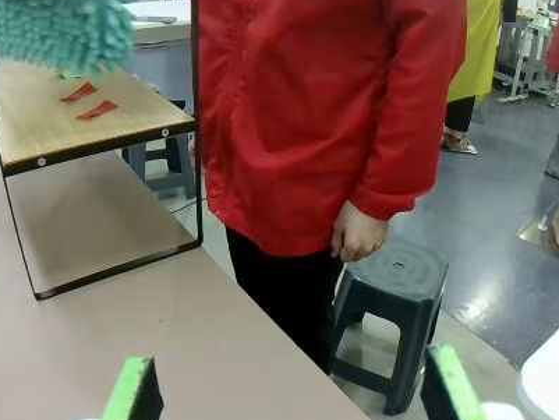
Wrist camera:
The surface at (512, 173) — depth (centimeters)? 289.5 cm.
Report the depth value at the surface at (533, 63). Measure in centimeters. 446.0 cm.
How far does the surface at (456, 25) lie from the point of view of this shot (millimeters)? 552 mm.
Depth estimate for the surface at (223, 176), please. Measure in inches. 31.4 in.
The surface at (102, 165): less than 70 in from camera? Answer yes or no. Yes.
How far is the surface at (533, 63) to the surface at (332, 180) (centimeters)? 473.5 cm.
